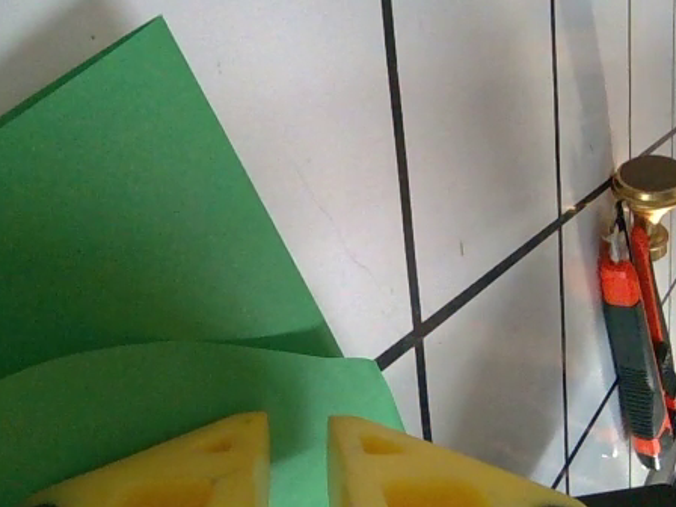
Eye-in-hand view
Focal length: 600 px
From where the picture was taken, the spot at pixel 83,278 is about 0.07 meters away.
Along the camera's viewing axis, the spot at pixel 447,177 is 0.15 meters out.
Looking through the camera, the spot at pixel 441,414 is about 0.16 meters away.
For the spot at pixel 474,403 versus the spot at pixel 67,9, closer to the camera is the spot at pixel 67,9.
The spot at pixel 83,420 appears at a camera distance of 0.07 meters.
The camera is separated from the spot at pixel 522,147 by 0.19 meters.
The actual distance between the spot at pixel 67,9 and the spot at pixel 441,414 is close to 0.13 meters.
